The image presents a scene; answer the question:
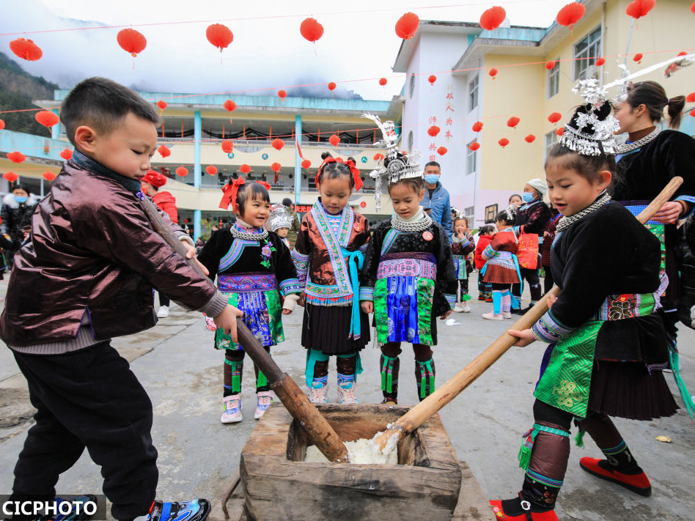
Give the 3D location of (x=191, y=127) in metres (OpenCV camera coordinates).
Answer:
(-9.53, -8.16, 23.96)

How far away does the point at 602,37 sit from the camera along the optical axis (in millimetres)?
9917

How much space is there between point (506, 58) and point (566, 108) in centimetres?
288

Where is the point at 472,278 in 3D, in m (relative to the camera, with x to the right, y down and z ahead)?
(4.08, 0.60, 12.98)

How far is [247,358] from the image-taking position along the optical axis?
3535 mm

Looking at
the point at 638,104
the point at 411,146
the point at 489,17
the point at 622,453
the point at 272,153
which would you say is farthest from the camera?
the point at 272,153

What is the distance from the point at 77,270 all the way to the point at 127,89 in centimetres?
65

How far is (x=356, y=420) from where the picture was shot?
1.60 m

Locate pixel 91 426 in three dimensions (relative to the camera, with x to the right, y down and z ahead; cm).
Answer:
(-84, 55, 128)

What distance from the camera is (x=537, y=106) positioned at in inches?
525

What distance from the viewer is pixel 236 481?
138 cm

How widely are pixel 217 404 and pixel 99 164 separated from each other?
1829mm

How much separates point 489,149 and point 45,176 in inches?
626

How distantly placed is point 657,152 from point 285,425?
91.8 inches

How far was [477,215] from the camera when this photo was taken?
14.0 metres

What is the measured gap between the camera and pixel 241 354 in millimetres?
2461

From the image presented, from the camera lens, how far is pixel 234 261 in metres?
2.49

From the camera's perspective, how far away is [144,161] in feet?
4.57

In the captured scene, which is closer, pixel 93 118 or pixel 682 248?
pixel 93 118

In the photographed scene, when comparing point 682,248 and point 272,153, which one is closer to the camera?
point 682,248

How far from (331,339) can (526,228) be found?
429 cm

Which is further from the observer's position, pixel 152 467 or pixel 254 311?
pixel 254 311

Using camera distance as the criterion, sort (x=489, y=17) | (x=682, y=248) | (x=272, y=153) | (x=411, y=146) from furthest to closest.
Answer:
(x=272, y=153) > (x=411, y=146) > (x=489, y=17) > (x=682, y=248)
